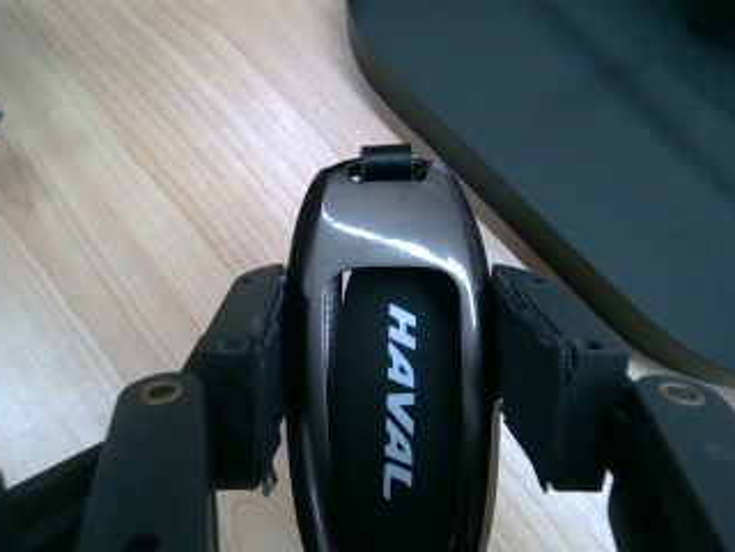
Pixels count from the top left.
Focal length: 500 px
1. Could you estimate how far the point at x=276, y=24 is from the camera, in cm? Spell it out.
twenty-six centimetres
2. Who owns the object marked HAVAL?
I can't tell from the photo who owns it.
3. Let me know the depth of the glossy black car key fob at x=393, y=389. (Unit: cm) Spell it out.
eight centimetres
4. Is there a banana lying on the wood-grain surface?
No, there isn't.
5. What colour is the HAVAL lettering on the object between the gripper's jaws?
The HAVAL lettering is white.
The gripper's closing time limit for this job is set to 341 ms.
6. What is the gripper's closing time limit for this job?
The gripper's closing time limit is 341 ms.
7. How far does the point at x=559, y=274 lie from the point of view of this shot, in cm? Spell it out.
twenty-two centimetres
